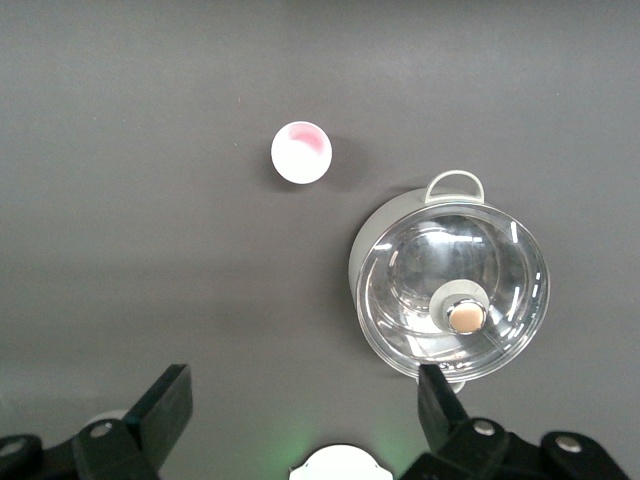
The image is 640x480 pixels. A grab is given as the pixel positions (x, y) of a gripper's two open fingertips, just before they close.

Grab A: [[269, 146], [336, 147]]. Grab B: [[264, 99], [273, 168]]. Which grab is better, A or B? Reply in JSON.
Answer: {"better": "A", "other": "slips"}

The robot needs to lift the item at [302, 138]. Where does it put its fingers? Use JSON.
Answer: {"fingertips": [[295, 119], [310, 184]]}

